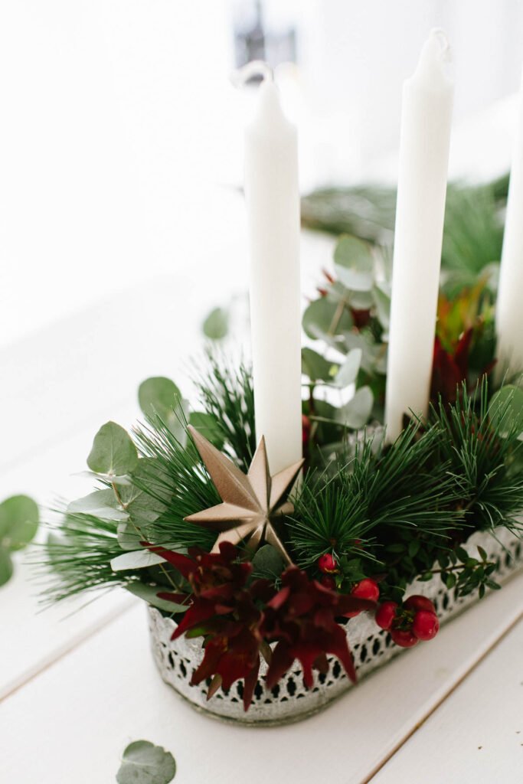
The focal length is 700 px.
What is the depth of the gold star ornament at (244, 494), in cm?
31.6
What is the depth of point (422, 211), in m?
0.336
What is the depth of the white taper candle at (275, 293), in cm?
29.8
